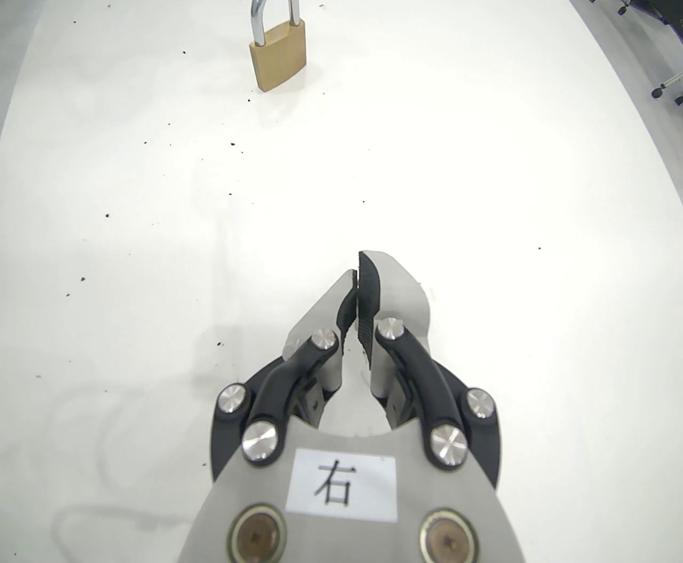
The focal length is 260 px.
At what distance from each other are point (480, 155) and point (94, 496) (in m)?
0.331

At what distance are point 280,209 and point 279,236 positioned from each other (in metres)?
0.019

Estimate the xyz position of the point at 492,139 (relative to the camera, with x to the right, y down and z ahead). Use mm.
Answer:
(119, -104, 203)

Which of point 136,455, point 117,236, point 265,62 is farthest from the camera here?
point 265,62

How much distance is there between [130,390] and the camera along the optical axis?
0.432ft

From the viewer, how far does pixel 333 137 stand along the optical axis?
7.30 inches

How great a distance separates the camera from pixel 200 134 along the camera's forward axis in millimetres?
176

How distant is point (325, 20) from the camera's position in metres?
0.216

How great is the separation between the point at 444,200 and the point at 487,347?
10.4 cm

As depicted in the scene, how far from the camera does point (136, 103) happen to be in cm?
17.8

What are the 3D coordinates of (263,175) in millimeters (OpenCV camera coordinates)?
(-55, -63, 172)

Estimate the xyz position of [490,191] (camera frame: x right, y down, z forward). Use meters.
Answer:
(0.109, -0.057, 0.189)

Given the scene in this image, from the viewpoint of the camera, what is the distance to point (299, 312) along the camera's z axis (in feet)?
0.493

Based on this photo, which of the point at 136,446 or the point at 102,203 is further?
the point at 102,203

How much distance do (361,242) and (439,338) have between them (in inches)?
3.03

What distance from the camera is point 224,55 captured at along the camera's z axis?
195 millimetres

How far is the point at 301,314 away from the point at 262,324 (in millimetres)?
23

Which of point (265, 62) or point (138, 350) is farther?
point (265, 62)

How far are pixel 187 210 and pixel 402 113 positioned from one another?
174 mm

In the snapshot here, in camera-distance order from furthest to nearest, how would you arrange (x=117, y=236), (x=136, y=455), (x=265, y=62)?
(x=265, y=62) → (x=117, y=236) → (x=136, y=455)

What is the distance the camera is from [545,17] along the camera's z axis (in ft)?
0.867

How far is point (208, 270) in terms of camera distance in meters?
0.152

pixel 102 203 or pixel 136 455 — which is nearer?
pixel 136 455
